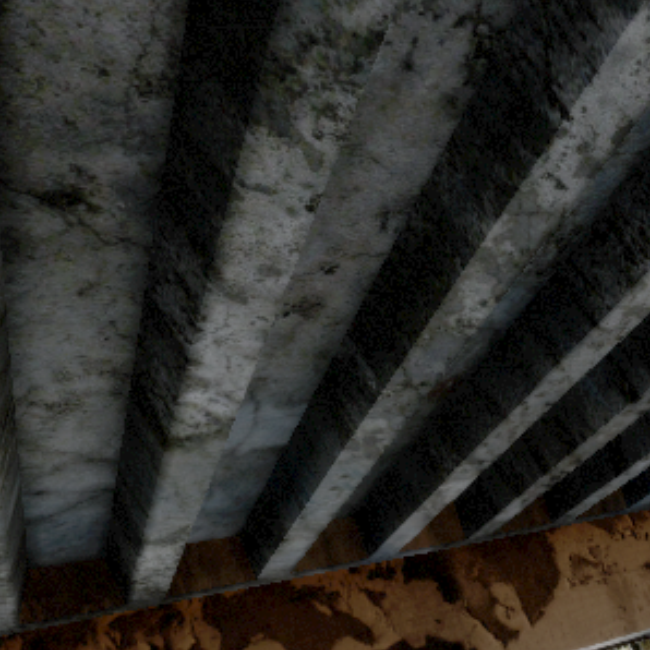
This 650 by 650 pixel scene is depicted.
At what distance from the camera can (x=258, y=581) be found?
2.71 metres

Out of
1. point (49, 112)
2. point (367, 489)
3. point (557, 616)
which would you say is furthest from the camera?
point (557, 616)

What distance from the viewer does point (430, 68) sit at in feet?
4.19

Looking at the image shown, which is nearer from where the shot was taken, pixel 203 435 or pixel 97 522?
pixel 203 435

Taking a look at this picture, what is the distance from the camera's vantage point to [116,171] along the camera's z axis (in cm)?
123

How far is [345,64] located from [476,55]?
0.37m

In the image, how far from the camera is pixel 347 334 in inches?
71.0

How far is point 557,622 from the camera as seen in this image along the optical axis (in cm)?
310

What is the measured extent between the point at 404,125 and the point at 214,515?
1.62 m

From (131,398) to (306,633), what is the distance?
4.97 ft

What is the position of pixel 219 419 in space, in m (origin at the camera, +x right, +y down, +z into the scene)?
(-0.25, 0.23, 1.62)

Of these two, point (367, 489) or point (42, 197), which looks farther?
point (367, 489)

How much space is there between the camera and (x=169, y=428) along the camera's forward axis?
1593mm

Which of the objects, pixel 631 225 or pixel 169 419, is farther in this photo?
pixel 631 225

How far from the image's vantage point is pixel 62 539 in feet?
7.37

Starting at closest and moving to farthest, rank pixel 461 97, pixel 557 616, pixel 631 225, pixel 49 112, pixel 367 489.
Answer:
1. pixel 49 112
2. pixel 461 97
3. pixel 631 225
4. pixel 367 489
5. pixel 557 616

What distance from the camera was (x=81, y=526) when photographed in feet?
7.27

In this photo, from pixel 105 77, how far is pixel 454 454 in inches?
64.7

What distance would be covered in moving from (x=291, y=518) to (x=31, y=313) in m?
1.21

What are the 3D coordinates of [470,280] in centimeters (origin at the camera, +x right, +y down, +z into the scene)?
(30, -8, 149)

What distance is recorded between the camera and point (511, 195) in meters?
1.33

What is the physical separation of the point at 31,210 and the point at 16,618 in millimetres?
1661

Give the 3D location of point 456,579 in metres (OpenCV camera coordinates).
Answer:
(0.62, 1.19, 3.09)
